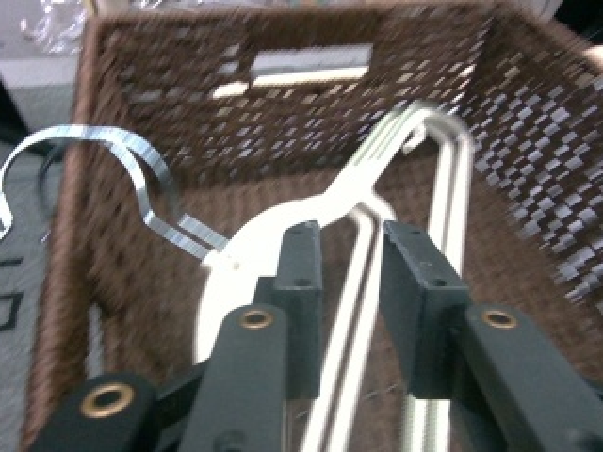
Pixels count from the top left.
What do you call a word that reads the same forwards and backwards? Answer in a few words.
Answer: A palindrome.
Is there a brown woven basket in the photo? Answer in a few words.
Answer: Yes, there is.
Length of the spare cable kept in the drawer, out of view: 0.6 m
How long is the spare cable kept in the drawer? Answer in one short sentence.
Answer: The spare cable is 0.6 m long.
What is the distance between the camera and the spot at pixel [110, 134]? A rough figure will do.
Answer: 0.19 metres
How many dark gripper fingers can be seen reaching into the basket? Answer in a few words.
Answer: Two fingers.
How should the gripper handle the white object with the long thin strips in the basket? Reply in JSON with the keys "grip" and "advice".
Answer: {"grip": "gentle", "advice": "Close the fingers around a strip, then lift slowly so it clears the basket walls without bending."}
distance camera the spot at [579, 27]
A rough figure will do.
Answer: 1.32 metres
